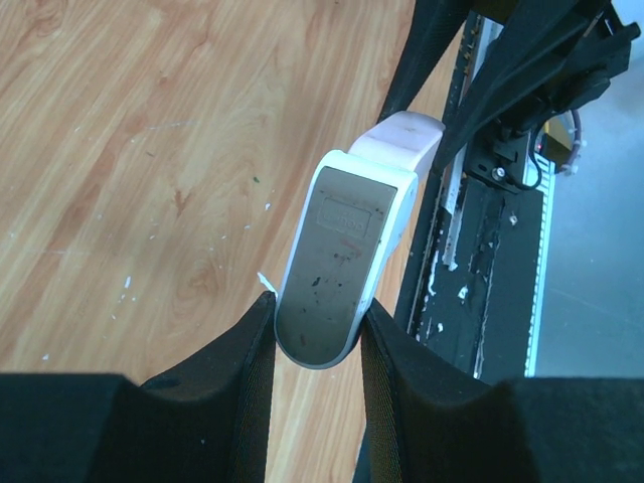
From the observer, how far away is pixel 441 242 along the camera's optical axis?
423 mm

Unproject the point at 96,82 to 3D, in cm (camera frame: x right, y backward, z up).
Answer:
(-18.5, -35.3, 13.0)

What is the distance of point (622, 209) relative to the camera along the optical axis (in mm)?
527

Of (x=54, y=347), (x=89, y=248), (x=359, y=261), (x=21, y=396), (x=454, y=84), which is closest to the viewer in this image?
(x=21, y=396)

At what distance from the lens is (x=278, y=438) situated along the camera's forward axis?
0.320 metres

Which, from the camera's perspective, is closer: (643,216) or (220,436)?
(220,436)

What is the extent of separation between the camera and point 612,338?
46.0 centimetres

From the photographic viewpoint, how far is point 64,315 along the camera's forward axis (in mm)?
297

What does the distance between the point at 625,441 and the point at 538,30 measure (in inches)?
5.80

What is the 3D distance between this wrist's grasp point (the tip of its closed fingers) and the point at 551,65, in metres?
0.142

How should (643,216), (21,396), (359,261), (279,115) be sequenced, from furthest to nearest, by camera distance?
(643,216), (279,115), (359,261), (21,396)

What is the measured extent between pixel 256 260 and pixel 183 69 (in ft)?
0.597

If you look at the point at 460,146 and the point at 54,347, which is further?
the point at 54,347

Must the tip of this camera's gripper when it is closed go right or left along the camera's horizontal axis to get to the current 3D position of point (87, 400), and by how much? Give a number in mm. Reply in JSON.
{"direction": "left", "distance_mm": 17}

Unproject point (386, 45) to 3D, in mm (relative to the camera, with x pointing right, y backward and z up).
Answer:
(71, -474, 213)

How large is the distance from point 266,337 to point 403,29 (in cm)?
48.1

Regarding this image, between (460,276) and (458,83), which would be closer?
(460,276)

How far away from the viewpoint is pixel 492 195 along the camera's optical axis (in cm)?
46.2

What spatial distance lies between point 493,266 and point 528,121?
0.534 ft

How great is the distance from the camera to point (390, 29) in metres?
0.484

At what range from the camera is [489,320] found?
41.1 cm

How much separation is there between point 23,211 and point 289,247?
0.197m

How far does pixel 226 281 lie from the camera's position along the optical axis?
1.121 ft

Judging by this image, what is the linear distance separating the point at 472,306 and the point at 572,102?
8.35 inches

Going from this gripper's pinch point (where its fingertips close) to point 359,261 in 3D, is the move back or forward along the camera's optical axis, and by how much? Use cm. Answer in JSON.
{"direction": "back", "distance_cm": 2.5}

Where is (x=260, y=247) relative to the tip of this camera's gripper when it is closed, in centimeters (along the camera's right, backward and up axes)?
(-5.0, -21.0, 1.5)

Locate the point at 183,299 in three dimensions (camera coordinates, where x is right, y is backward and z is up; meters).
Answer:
(-0.104, -0.327, -0.044)
